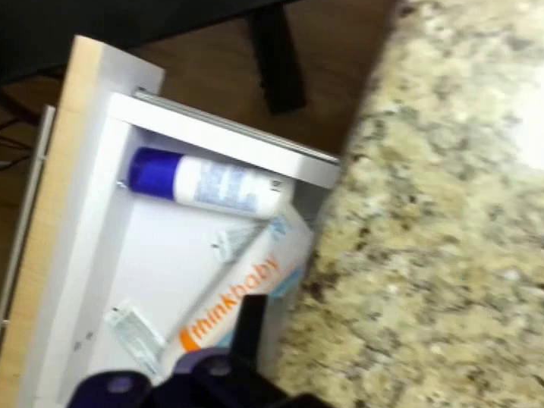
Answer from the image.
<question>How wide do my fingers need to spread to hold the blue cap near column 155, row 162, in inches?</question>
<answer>Close to 1.3 in.</answer>
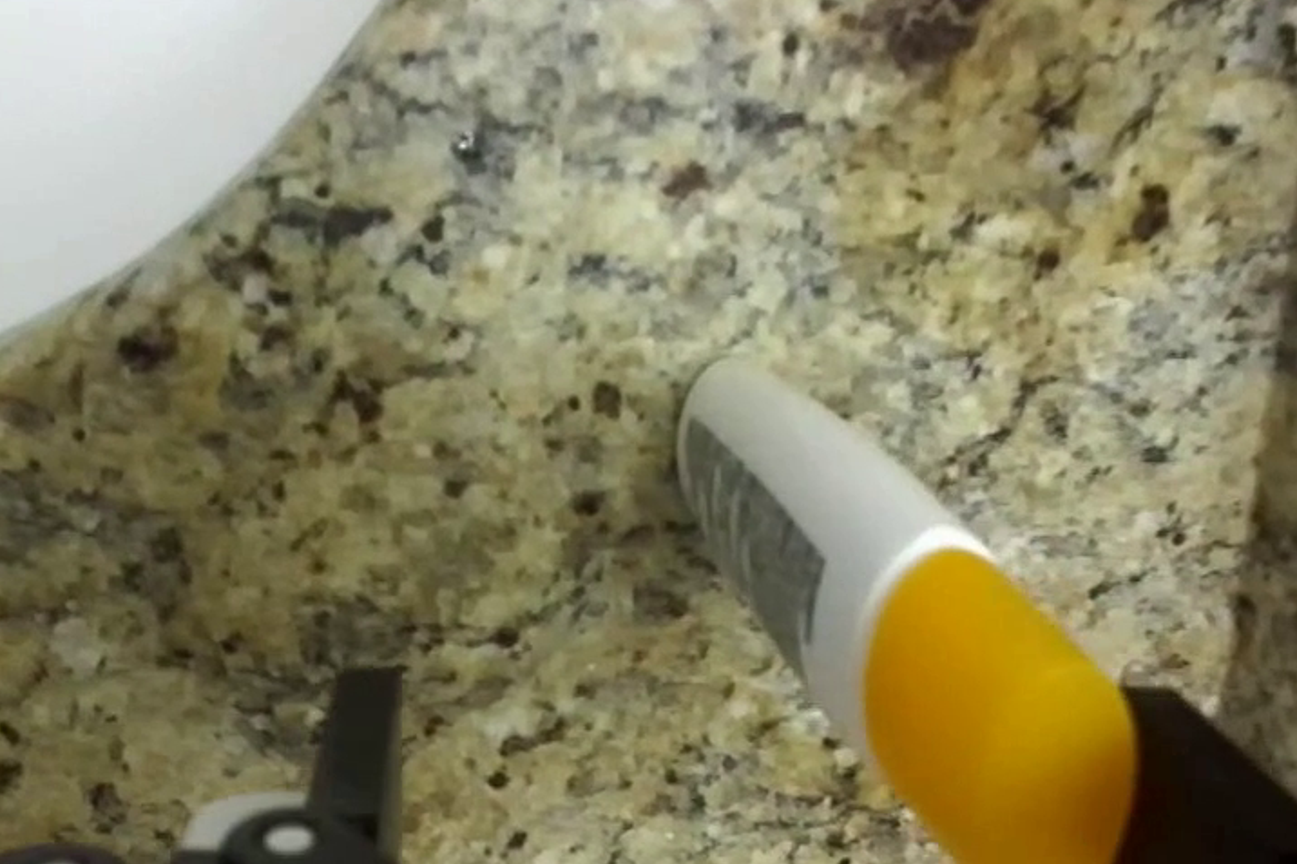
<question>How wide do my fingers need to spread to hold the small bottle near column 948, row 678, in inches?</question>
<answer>Close to 1.2 in.</answer>
